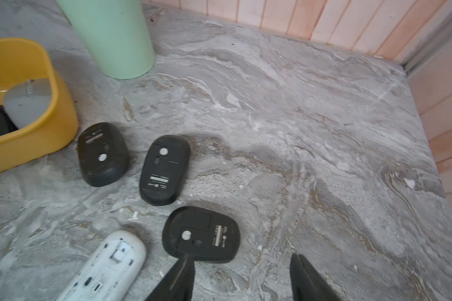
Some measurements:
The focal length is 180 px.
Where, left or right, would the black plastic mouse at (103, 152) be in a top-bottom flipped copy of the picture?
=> Left
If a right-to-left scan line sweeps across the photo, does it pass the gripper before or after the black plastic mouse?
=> Before
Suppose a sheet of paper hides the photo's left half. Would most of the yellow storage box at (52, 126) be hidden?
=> Yes
